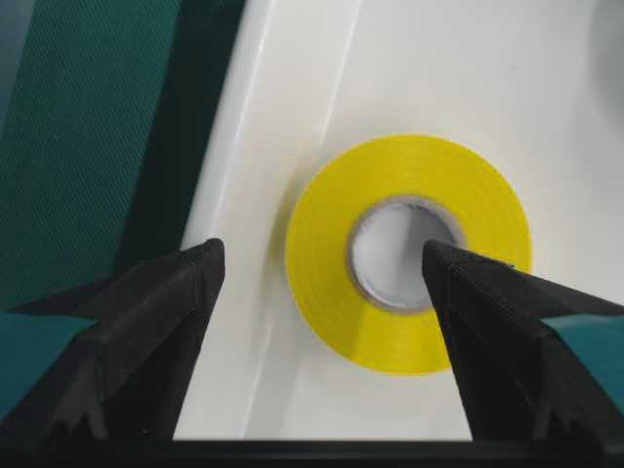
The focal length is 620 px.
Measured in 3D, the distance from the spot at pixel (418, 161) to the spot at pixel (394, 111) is 2.5 cm.
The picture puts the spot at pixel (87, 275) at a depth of 21.7 cm.
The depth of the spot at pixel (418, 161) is 18.5 cm.
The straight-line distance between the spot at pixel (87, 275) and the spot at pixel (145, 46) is 8.2 cm.
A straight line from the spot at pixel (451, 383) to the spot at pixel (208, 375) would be 7.9 cm long.
